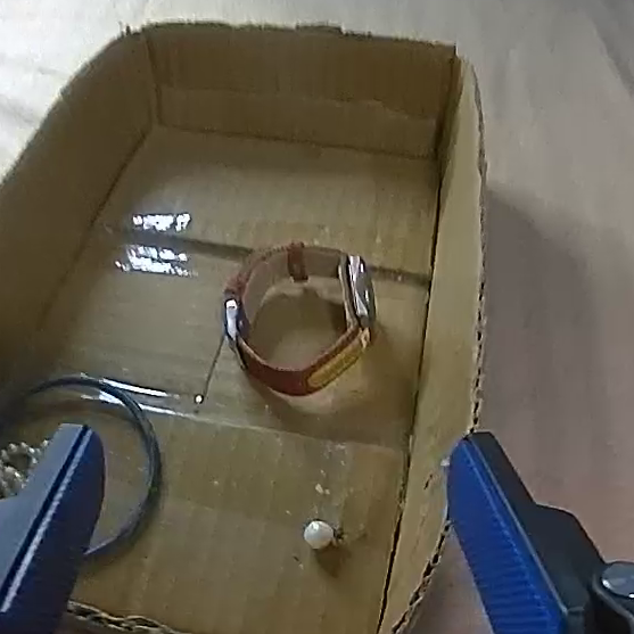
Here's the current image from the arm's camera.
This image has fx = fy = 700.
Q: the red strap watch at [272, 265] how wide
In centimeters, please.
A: 5.6 cm
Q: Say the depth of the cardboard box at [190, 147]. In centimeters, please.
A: 35.5 cm
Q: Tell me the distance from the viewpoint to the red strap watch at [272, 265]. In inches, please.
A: 11.1 in
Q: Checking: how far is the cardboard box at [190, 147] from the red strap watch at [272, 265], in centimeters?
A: 10.3 cm
